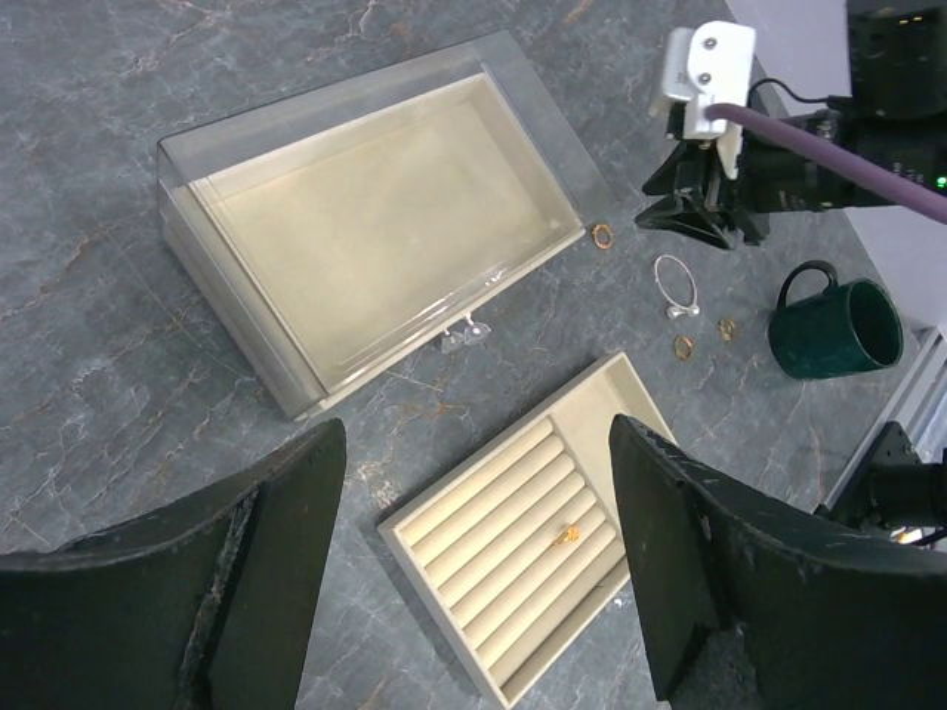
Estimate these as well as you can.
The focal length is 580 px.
Along the gripper's forward direction, how far do the fingertips have left to the lidded box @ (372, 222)? Tell me briefly.
=> Estimated 21.4 centimeters.
Is the gripper to the left of the slotted tray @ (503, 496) in the image? Answer yes or no.
=> yes
Where is the lidded box left-right relative to the gripper fingers, and how far? Tell me briefly.
=> 6.6 centimeters to the left, approximately.
